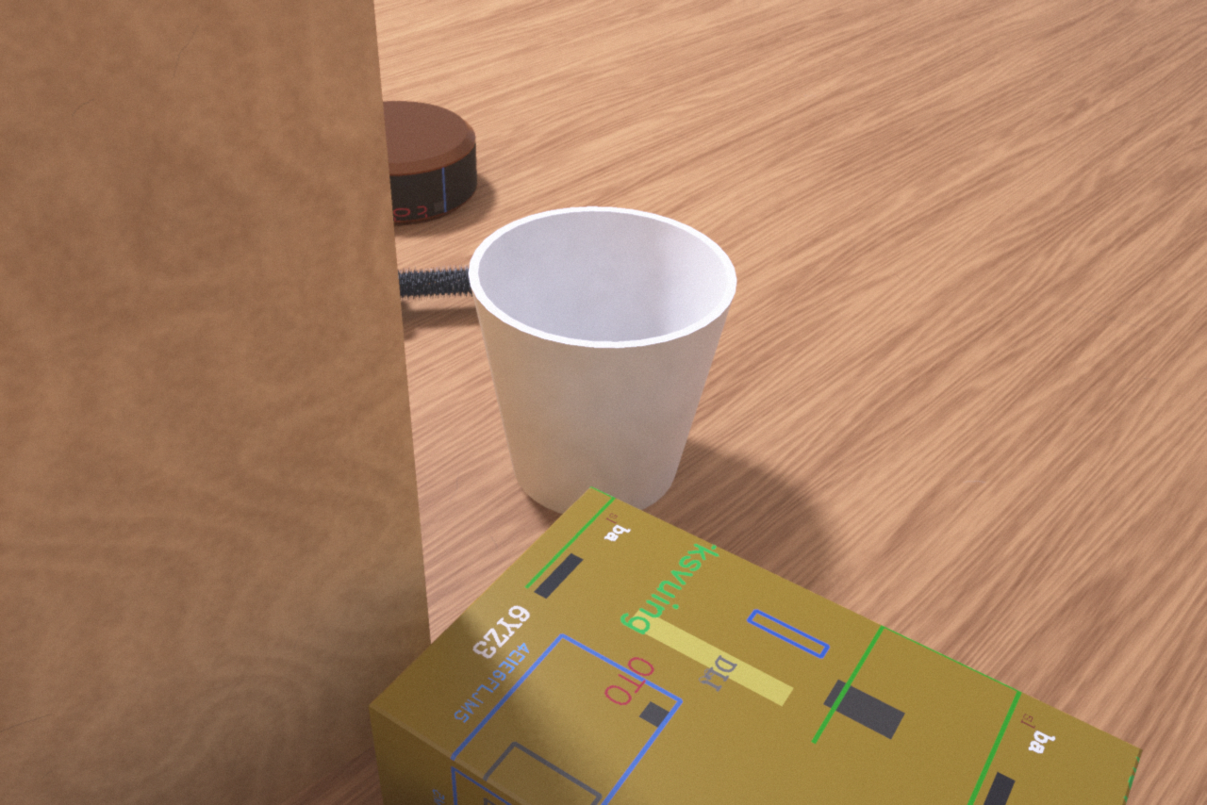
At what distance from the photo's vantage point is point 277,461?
243 mm

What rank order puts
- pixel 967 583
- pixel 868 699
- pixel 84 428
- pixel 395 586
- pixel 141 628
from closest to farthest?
pixel 84 428, pixel 141 628, pixel 868 699, pixel 395 586, pixel 967 583

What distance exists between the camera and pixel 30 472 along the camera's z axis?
20.5cm

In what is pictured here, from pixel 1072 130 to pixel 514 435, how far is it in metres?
0.484

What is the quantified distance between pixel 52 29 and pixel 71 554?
0.340ft

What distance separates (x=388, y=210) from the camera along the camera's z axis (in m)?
0.229

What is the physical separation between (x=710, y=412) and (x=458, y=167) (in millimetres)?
203

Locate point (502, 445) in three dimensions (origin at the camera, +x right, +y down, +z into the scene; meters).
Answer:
(-0.040, 0.017, 0.431)

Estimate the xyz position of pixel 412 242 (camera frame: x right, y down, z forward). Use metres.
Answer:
(-0.096, -0.080, 0.552)

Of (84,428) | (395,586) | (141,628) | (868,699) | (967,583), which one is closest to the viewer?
(84,428)

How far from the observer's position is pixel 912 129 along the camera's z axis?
2.248ft

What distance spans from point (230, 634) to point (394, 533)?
1.81 inches

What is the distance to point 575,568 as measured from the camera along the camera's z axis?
302 mm

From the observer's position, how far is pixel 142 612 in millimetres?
240

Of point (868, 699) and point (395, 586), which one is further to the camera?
point (395, 586)

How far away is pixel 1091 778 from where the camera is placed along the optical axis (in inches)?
10.09

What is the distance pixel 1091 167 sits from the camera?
2.140 feet

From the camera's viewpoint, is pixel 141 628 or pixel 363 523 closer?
pixel 141 628

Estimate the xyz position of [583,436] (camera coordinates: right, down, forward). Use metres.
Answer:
(-0.007, 0.012, 0.368)

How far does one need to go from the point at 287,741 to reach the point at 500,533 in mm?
118

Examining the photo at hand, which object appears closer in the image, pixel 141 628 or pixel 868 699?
pixel 141 628

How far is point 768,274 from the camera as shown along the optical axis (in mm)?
541

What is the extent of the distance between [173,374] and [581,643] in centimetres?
12.3
